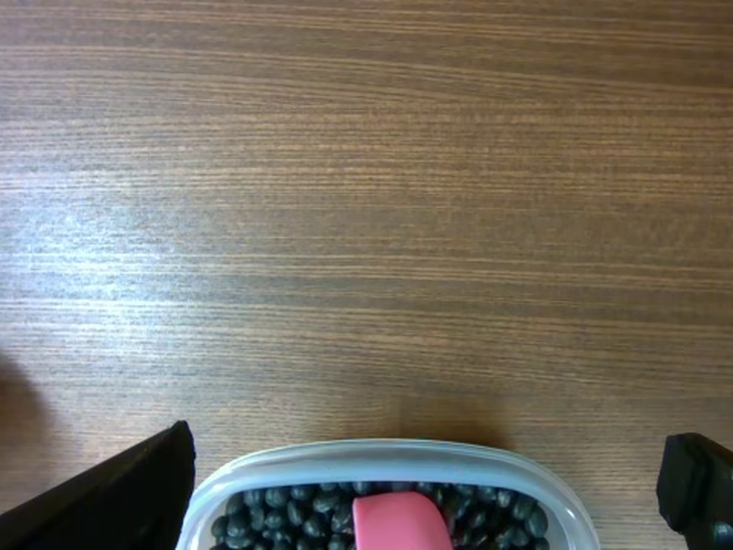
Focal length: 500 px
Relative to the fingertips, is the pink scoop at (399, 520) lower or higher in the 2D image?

lower

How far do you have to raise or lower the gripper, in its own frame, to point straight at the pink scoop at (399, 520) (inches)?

3.6 inches down

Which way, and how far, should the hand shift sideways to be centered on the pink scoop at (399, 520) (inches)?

0.5 inches left

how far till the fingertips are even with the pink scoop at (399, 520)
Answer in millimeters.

~59 millimeters

